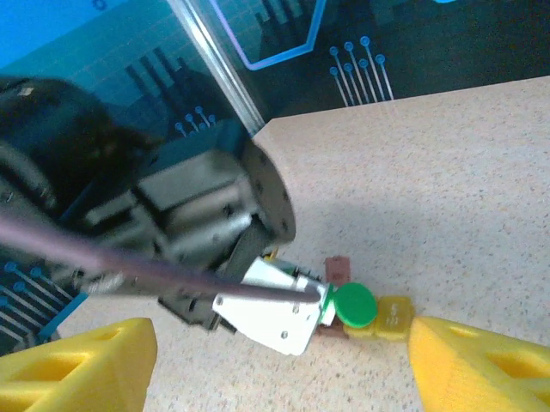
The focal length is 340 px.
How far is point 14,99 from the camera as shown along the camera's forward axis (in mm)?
152

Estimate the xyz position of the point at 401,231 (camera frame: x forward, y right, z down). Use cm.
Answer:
(39.9, 14.9, 2.6)

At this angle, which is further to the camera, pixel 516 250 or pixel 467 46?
pixel 467 46

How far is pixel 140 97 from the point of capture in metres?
0.775

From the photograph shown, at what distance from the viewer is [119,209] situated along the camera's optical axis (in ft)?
0.524

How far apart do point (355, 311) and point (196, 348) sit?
0.234 meters

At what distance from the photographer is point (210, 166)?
152 mm

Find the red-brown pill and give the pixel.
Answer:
[337, 268]

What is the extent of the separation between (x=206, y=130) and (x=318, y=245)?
0.310 m

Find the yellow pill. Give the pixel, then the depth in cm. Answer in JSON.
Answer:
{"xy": [394, 313], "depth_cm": 29.6}

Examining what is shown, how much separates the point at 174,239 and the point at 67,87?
0.325 feet

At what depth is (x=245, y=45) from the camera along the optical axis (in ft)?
2.672

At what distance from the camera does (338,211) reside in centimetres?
48.6

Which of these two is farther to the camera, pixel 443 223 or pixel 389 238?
pixel 389 238

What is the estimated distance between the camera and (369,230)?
1.397ft

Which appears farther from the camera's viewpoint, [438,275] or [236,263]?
[438,275]

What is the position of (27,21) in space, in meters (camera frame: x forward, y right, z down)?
(0.626, -0.468, -0.354)

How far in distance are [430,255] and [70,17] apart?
791 mm

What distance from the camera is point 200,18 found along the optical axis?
0.823 meters
